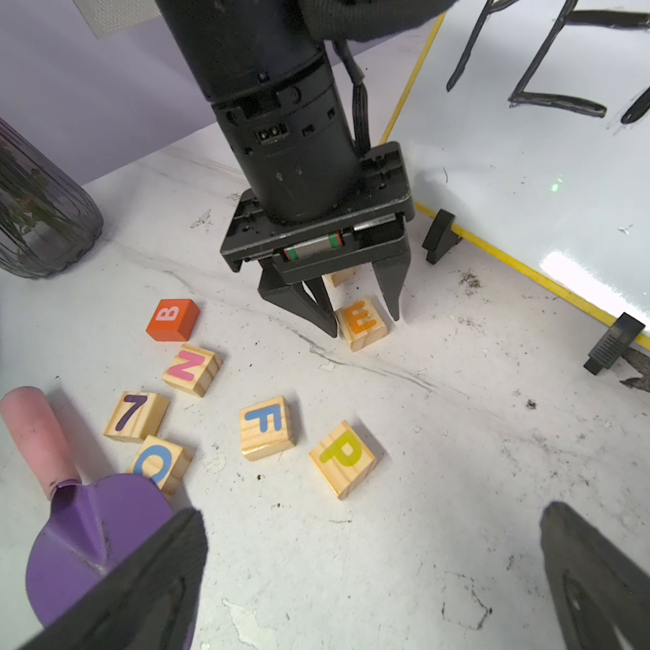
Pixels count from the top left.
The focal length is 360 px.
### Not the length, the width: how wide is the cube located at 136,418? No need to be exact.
Approximately 3 cm.

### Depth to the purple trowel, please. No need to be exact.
21 cm.

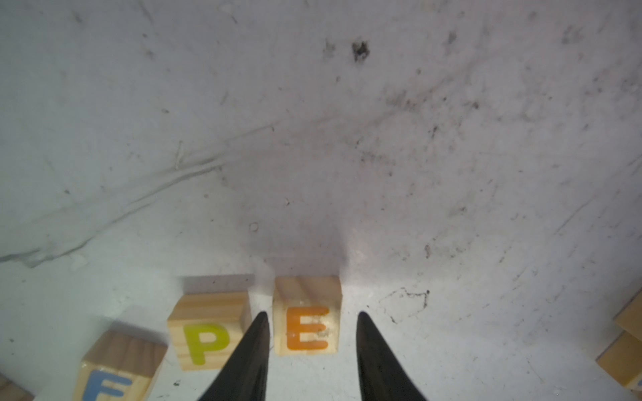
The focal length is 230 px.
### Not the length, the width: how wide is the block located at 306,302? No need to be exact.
Approximately 3 cm.

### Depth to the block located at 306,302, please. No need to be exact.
9 cm.

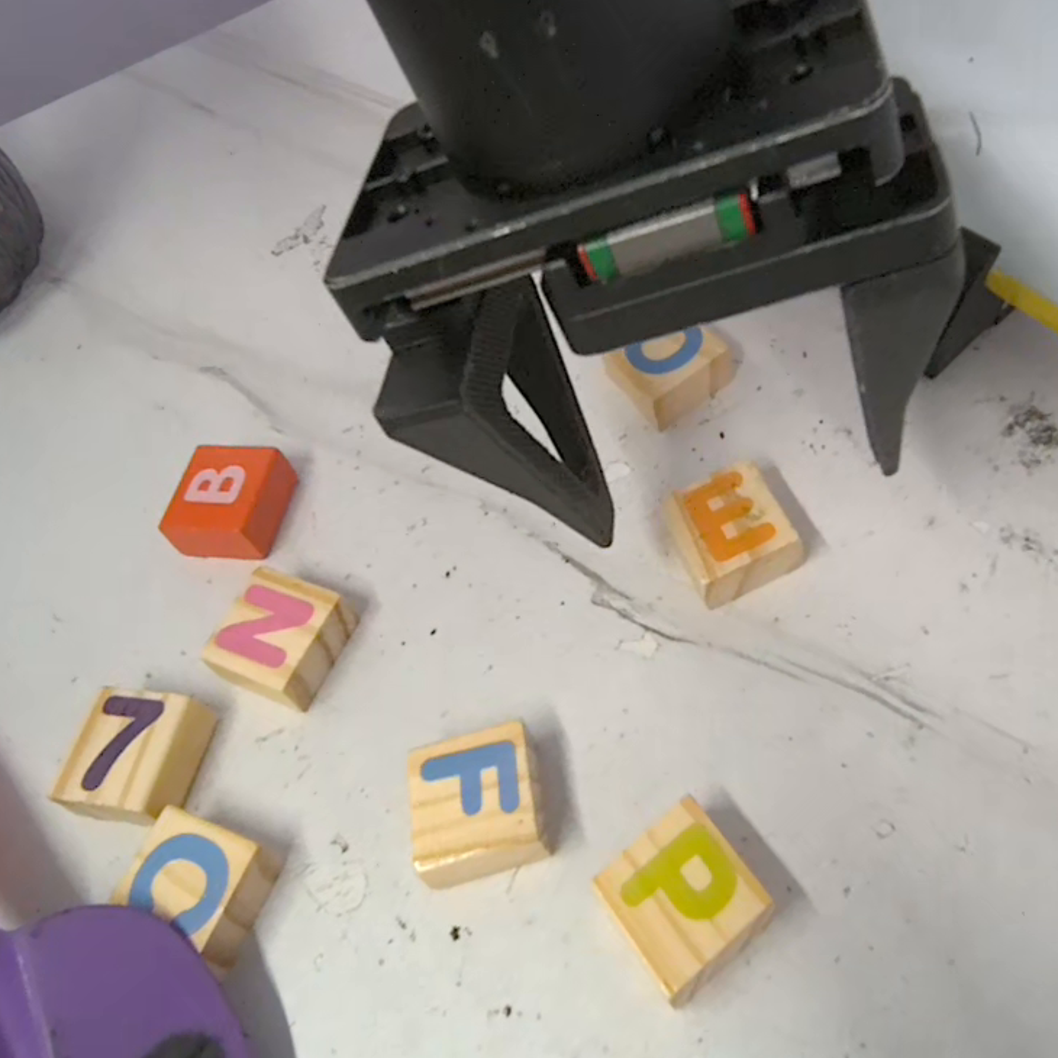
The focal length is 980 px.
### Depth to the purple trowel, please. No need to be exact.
21 cm.

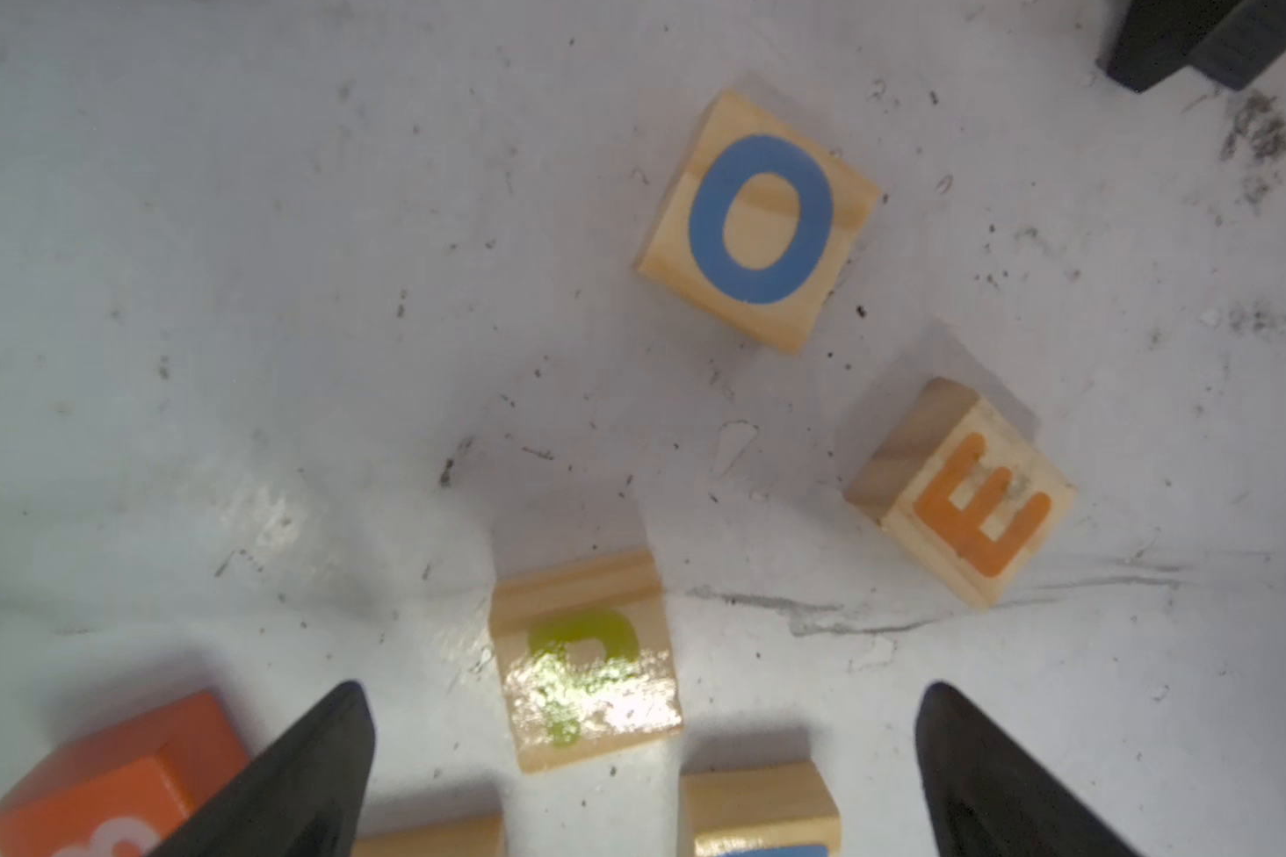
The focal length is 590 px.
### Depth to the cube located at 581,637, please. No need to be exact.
10 cm.

